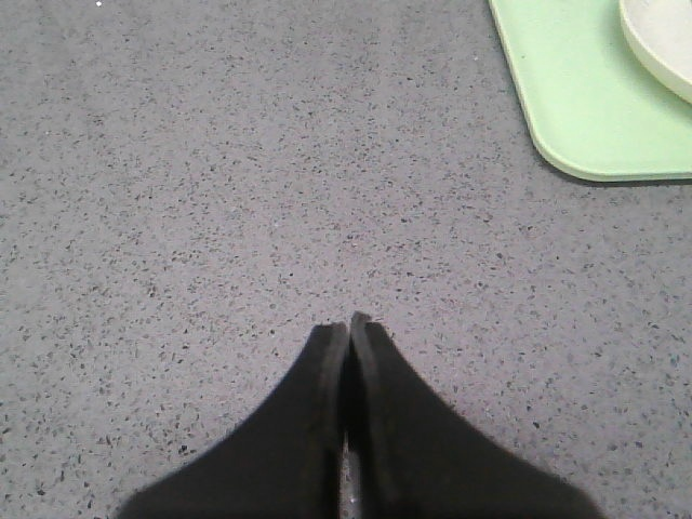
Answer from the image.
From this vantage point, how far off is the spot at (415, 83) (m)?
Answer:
About 0.353 meters.
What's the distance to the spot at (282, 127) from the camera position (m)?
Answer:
About 0.330 meters.
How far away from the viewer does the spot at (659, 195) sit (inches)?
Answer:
About 11.7 inches.
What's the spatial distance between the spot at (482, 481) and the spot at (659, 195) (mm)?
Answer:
About 291 millimeters.
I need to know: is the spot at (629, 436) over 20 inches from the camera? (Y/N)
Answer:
N.
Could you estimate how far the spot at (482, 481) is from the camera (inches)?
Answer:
About 2.4 inches.
